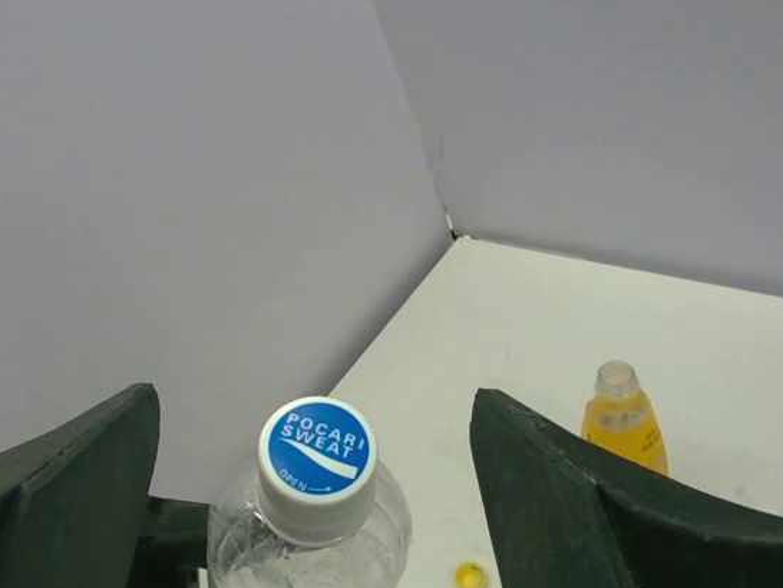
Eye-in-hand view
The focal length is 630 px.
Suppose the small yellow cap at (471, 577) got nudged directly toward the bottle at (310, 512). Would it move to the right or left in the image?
left
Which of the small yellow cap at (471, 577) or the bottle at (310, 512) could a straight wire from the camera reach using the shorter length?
the bottle
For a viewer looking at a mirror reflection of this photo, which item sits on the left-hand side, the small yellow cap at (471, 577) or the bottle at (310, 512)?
the small yellow cap
